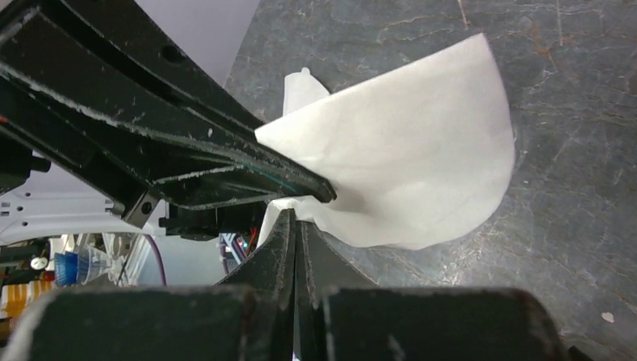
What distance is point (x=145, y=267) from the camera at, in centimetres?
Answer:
approximately 86.3 cm
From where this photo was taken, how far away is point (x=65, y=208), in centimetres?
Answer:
approximately 42.9 cm
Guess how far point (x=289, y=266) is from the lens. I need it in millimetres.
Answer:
approximately 90 mm
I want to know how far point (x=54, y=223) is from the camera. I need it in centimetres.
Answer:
approximately 42.2 cm
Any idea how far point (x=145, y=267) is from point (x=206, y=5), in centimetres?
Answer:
approximately 59.7 cm
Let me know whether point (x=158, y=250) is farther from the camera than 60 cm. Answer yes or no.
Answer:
yes
